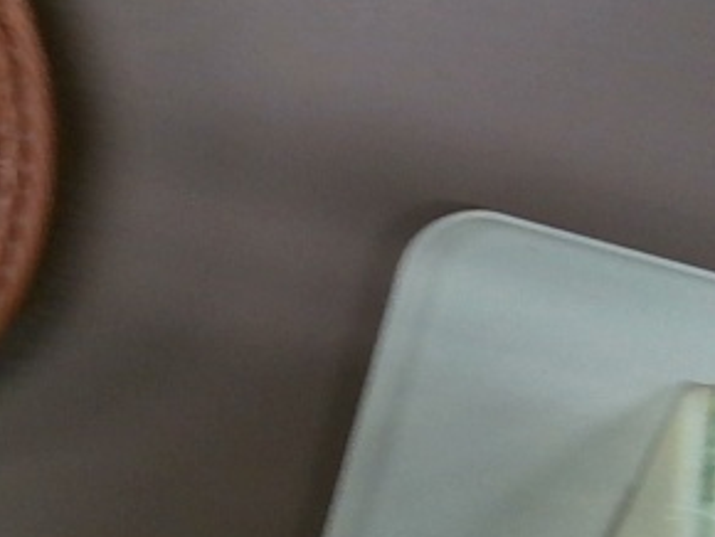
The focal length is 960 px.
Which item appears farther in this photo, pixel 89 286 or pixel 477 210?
pixel 89 286

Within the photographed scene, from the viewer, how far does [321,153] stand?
0.41 m

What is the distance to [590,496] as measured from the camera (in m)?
0.44

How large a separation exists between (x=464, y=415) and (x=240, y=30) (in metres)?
0.19

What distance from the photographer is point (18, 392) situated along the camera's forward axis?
1.479 feet

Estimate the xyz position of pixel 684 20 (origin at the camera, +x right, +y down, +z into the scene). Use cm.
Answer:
(12.9, -9.8, 37.8)

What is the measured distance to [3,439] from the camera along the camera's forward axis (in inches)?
18.04

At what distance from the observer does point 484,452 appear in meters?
0.44

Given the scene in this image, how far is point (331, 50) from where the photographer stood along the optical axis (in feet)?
1.29

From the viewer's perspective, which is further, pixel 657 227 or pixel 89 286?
pixel 89 286

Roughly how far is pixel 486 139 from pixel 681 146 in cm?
7.9

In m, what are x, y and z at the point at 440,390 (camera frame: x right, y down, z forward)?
(0.037, 0.055, 0.429)

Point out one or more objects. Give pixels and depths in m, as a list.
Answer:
- tray [501, 488]: 0.440 m

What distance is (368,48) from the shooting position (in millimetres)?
393

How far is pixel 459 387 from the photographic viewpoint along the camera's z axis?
42.8cm

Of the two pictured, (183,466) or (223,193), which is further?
(183,466)

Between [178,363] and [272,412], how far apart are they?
4.9cm

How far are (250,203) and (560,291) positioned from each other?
5.48 inches
